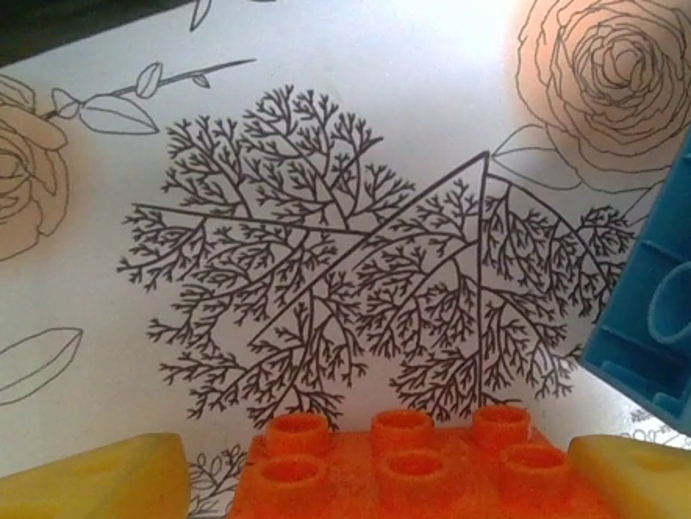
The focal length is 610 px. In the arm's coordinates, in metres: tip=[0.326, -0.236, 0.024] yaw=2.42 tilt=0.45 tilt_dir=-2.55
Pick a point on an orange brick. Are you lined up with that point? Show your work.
Orange brick: pixel (416, 516)
Where the gripper would land: (401, 458)
Error right in the image ~ -0.001 m
Error up in the image ~ 0.001 m
Image right, in the arm's axes = (cos(yaw), sin(yaw)) = (cos(2.42), sin(2.42)) = (-0.751, 0.661)
Image up, in the arm's axes = (-sin(yaw), cos(yaw)) = (-0.661, -0.751)
Move = error right * image right + error up * image up = -0.001 * (-0.751, 0.661) + 0.001 * (-0.661, -0.751) = (0.000, -0.001) m
Goal = tip + move = (0.326, -0.236) + (0.000, -0.001) = (0.326, -0.237) m
Distance to move = sqrt(0.000**2 + (-0.001)**2) = 0.001 m
Lined up (within 0.02 m)? 0.001 < 0.02, so yes
